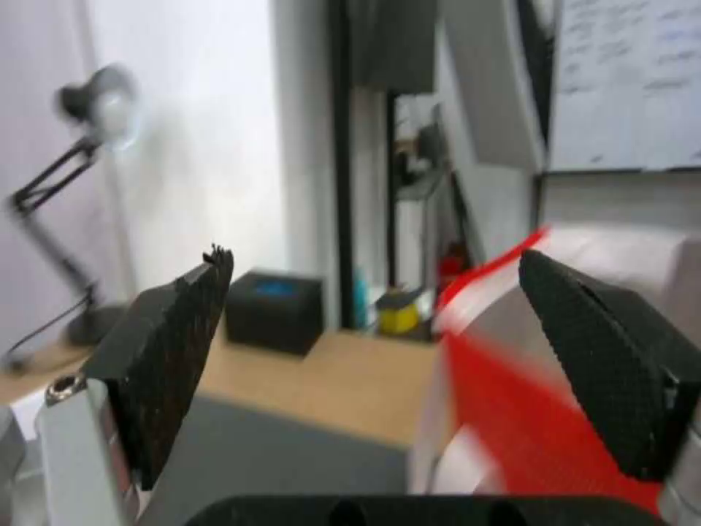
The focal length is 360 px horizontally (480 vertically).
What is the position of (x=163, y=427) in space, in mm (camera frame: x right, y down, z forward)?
(-45, 29, 82)

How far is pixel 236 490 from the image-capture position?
478mm

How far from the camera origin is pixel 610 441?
8.4 centimetres

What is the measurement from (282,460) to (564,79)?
2533 mm

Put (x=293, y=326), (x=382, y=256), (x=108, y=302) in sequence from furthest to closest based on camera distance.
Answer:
1. (x=382, y=256)
2. (x=108, y=302)
3. (x=293, y=326)

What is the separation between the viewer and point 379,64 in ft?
3.313

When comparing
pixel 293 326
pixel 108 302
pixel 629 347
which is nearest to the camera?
pixel 629 347

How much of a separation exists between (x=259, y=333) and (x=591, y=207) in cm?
261.4

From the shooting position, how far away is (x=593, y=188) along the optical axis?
2470mm

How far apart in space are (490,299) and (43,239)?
99.6cm

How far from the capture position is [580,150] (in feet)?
7.582

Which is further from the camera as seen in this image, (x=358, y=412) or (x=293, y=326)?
(x=293, y=326)

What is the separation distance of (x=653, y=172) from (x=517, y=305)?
9.289 feet

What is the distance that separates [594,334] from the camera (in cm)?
8.9

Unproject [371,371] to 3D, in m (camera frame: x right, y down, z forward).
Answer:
(0.035, 0.162, 0.691)

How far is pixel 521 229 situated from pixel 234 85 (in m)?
2.455

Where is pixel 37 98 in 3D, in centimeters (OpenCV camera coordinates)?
(-84.8, -32.6, 93.7)

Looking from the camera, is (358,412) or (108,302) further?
(108,302)

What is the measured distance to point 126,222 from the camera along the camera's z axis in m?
0.989

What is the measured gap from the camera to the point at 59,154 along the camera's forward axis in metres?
0.956

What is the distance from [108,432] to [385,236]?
1.390m

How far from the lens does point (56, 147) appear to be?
37.53 inches

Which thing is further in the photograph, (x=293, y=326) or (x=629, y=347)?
(x=293, y=326)
